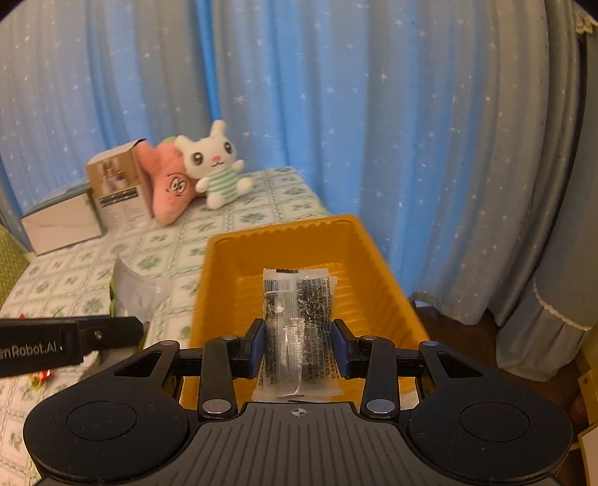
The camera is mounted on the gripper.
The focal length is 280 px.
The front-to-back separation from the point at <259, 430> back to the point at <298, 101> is 67.2 cm.
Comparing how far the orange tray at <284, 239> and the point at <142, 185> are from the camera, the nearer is the orange tray at <284, 239>.
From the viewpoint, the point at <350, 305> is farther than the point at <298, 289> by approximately 19.9 cm.
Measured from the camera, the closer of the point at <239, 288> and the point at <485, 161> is the point at <239, 288>.
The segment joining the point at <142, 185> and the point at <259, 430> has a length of 66.2 cm.
